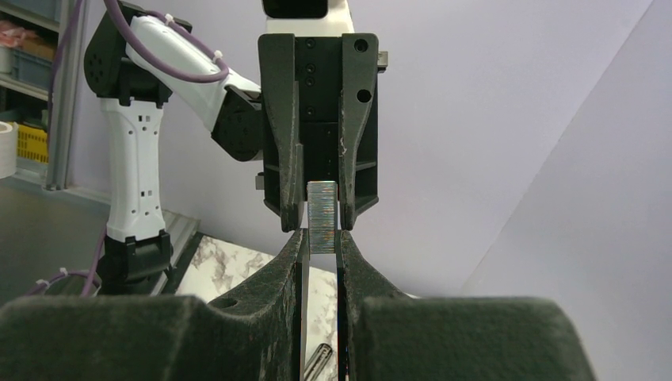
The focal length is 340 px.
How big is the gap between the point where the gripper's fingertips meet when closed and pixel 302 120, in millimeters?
94

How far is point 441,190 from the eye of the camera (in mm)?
850

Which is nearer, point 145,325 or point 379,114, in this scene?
point 145,325

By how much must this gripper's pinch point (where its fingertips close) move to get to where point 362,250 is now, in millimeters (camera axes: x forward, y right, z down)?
(761, 70, 133)

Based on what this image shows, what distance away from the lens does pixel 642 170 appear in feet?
2.028

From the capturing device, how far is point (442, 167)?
0.824 m

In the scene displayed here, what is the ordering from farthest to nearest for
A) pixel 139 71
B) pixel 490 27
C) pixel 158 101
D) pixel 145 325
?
1. pixel 490 27
2. pixel 158 101
3. pixel 139 71
4. pixel 145 325

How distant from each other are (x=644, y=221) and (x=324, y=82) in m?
0.671

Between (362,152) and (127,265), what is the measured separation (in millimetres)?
424

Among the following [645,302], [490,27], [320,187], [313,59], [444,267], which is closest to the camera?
[320,187]

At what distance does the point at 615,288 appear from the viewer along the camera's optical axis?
0.602 m

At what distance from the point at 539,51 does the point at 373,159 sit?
2.320 feet

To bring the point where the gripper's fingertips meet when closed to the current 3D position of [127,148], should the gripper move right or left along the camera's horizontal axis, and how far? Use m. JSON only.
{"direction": "left", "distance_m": 0.274}

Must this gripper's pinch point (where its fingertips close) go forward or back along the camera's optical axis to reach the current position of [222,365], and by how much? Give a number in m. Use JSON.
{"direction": "back", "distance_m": 0.106}

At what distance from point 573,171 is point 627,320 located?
1.053ft

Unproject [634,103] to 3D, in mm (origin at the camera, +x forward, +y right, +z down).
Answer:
(668, 582, -175)

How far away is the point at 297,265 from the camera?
0.330ft

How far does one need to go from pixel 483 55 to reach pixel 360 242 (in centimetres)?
51.8

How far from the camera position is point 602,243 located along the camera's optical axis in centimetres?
64.6

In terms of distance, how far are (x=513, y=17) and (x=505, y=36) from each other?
0.122ft

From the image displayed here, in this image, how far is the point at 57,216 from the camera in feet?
2.177

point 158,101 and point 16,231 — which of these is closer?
point 158,101

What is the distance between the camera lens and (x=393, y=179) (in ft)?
2.715

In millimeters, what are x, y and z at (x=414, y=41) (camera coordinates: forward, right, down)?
(698, 157, -307)

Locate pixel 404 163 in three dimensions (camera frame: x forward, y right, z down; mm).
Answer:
(811, 157, -69)

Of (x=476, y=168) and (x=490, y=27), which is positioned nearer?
(x=490, y=27)

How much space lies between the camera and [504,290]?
84.0 cm
